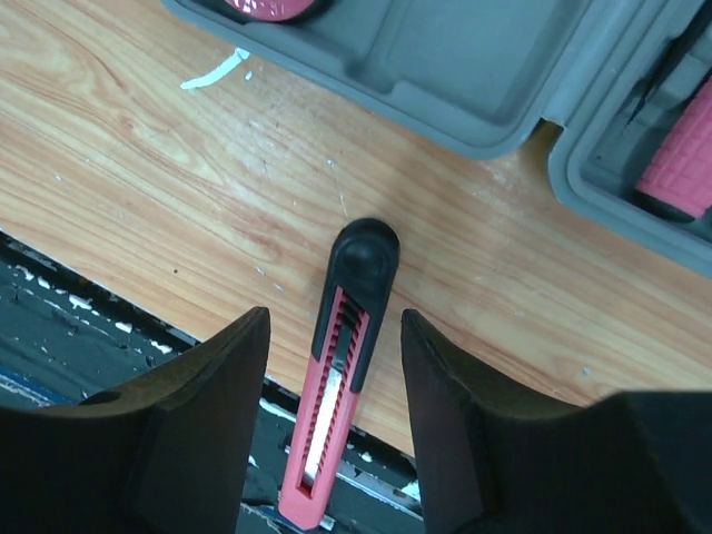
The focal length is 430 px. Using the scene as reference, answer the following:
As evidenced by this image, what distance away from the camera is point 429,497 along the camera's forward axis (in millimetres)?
97

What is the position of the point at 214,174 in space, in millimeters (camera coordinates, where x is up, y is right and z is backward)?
(35, -54, -167)

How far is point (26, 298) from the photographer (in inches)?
7.95

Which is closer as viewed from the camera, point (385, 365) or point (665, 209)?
point (665, 209)

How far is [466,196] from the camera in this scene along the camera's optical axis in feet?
0.512

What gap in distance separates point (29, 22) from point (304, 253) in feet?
0.431

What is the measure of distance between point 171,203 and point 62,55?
6.6cm

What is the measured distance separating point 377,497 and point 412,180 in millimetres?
156

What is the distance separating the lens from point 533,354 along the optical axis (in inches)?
6.82

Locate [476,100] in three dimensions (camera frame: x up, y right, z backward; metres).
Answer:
(0.052, 0.040, -0.138)

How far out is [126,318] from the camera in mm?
199

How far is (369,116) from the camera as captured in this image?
0.152 m

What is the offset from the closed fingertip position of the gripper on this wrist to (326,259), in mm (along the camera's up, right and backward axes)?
(21, -4, -23)

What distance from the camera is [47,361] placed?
211mm

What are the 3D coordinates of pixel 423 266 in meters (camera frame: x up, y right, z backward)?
(-0.001, 0.027, -0.167)

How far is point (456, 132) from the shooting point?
129 millimetres

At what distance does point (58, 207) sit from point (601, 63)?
20.6 centimetres

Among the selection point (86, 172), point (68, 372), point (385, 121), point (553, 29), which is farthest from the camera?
point (68, 372)

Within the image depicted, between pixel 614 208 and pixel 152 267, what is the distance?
0.174 meters

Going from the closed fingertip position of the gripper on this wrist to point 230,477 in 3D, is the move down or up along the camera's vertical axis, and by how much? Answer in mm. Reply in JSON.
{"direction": "down", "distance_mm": 32}

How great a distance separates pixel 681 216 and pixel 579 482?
0.118 metres

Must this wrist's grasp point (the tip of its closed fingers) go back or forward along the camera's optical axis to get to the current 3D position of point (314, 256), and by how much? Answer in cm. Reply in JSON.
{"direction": "forward", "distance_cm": 2.4}

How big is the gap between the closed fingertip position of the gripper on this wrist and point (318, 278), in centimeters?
3.1

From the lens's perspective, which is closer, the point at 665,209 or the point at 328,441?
the point at 665,209

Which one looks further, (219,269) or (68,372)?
(68,372)

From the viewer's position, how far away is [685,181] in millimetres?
122

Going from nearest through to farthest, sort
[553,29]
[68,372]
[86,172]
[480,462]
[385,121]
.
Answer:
[480,462] → [553,29] → [385,121] → [86,172] → [68,372]
